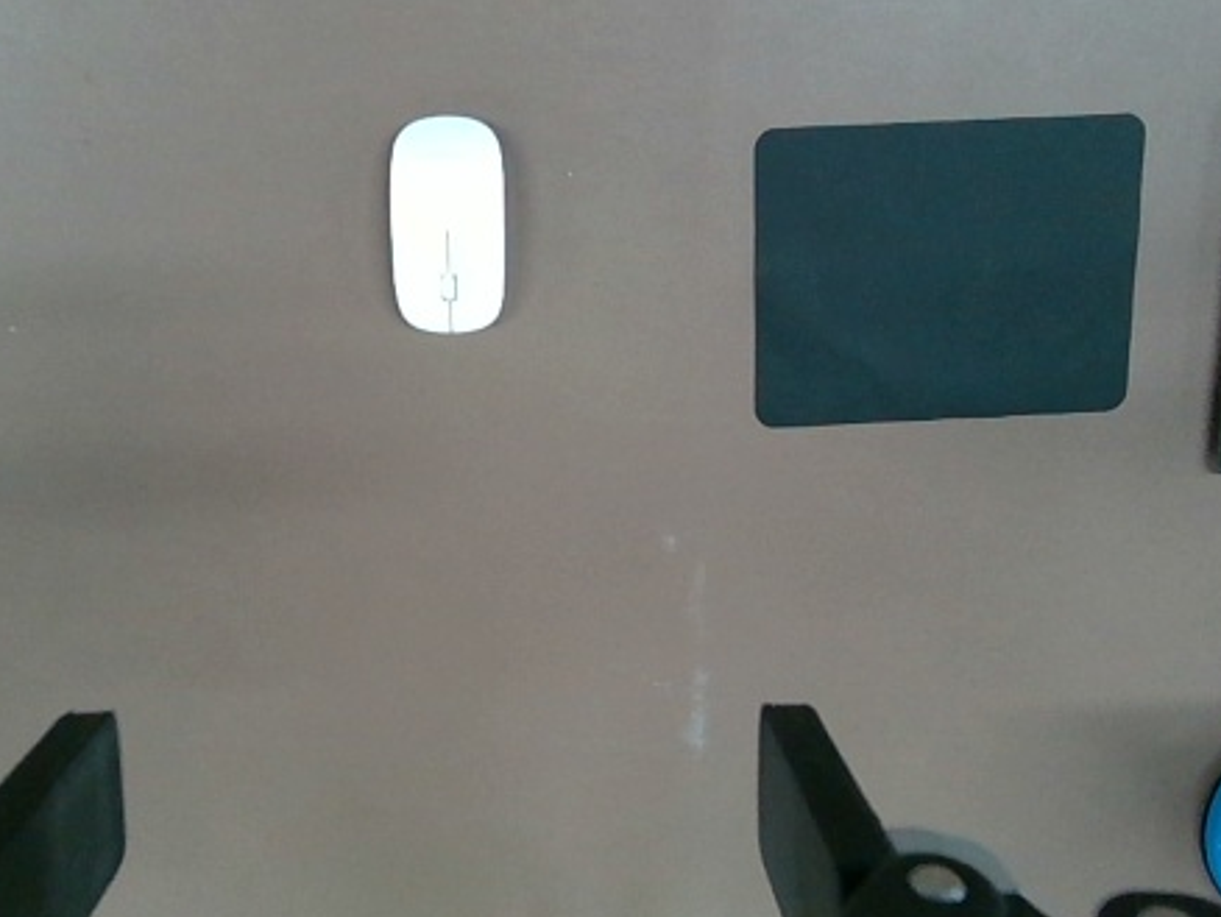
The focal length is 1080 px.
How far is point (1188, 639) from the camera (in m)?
0.629
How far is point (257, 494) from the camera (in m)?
0.599
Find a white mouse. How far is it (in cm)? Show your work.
Location: (444, 188)
Opposite edges: (448, 115), (448, 333)
Size in pixels = 333 - 115 = 218 px
Actual size ≈ 11.3 cm
Depth = focal length · actual size / size in pixels = 1080 · 11.3 / 218 = 56.0 cm
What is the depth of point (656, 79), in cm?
55.2
